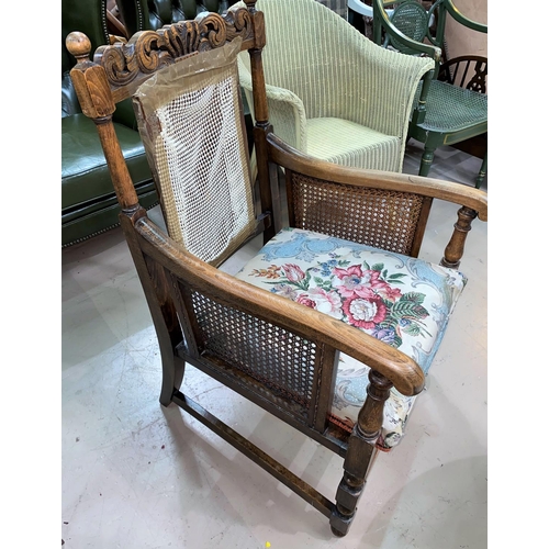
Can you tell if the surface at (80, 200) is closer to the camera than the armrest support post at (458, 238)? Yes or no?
no
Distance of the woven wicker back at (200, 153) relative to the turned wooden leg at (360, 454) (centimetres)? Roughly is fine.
Roughly 75 centimetres.
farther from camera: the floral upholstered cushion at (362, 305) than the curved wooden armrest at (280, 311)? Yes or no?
yes
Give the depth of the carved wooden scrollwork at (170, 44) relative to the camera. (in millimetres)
I'd estimate 1199 millimetres.
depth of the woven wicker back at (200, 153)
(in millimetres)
1371 millimetres, roughly.
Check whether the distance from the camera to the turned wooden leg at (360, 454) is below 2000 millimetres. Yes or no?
yes
